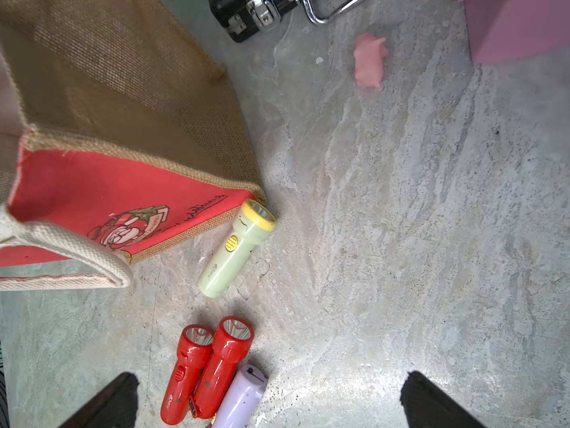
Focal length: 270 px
Query: Discarding the one that sits lower in the picture, which of the pale green plastic flashlight near (255, 220) or the red flashlight near (195, 344) is kept?
Result: the pale green plastic flashlight
Query: If you had to point to where the red flashlight near (195, 344) isn't, would you point right or left of centre?
Result: right
